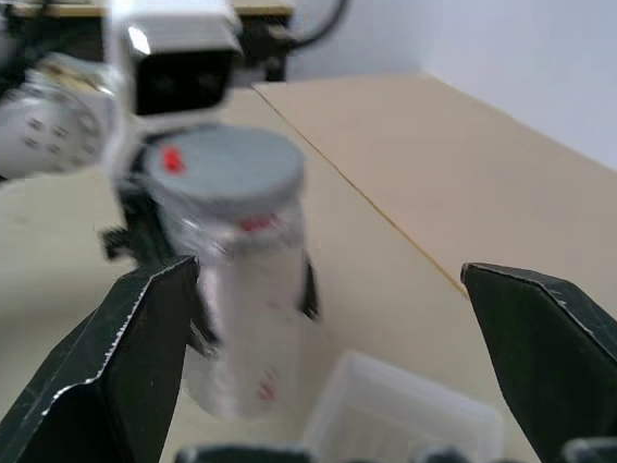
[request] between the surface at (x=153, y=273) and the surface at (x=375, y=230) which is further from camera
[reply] surface at (x=375, y=230)
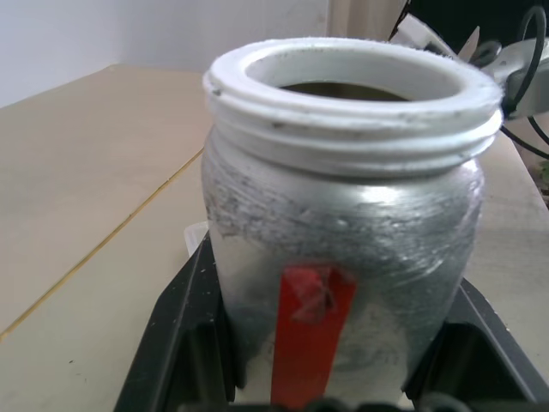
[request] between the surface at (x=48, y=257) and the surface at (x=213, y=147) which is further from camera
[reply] surface at (x=48, y=257)
